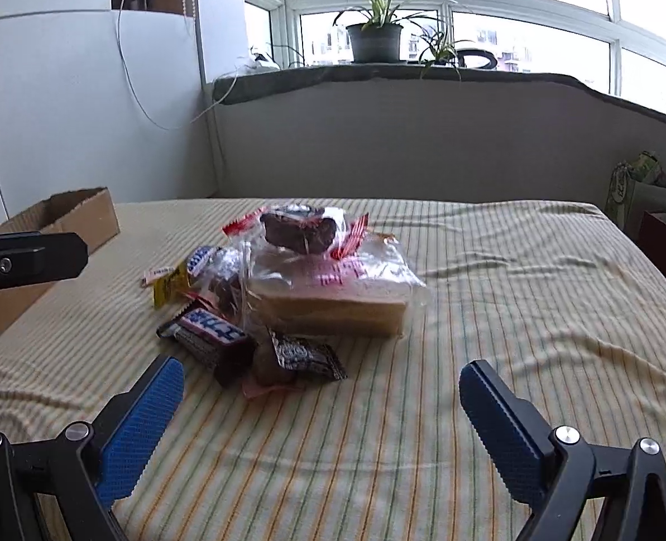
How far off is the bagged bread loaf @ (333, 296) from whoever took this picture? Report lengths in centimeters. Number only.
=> 19
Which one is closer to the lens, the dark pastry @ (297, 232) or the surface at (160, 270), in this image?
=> dark pastry @ (297, 232)
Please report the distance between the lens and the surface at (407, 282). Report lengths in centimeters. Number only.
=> 20
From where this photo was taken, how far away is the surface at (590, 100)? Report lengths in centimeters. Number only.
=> 59
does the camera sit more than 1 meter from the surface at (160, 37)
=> No.
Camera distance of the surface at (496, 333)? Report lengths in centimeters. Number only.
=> 21
